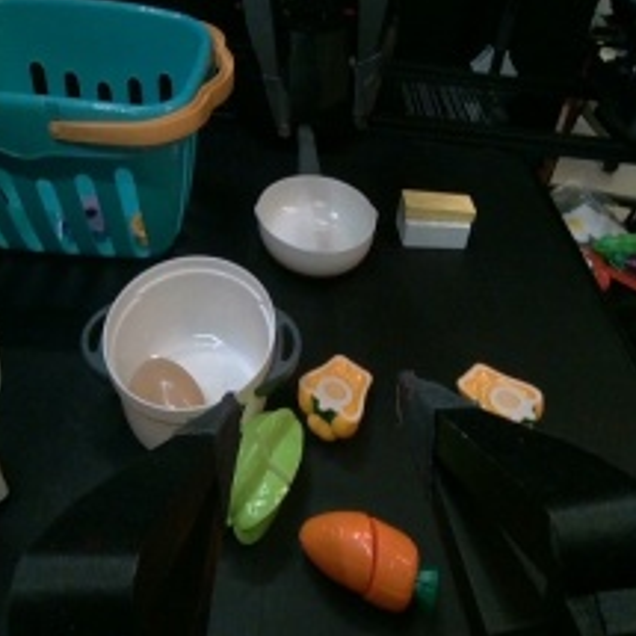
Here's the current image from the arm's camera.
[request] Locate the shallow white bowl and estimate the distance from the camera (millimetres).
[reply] (318, 223), 439 millimeters
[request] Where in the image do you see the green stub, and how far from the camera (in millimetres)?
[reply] (427, 590), 240 millimeters
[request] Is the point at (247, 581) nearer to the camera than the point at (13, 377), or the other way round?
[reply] point at (247, 581)
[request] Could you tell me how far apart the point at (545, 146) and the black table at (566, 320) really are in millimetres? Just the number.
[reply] 262
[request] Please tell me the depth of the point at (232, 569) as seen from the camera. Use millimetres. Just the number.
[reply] 258
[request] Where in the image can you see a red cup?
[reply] not in this picture
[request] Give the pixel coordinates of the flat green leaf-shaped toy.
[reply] (267, 468)
